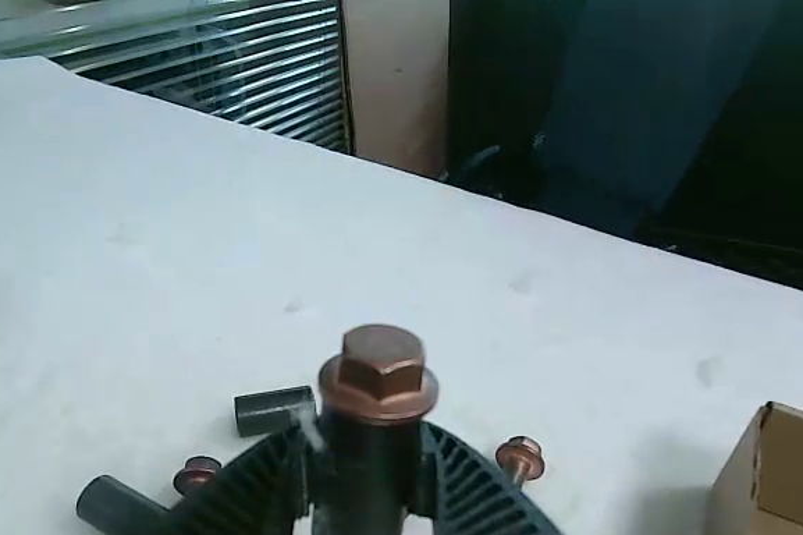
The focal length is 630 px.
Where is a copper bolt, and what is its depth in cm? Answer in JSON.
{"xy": [518, 456], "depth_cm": 26.3}
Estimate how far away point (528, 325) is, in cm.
36.2
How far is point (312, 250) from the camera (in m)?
0.41
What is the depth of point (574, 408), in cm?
31.0
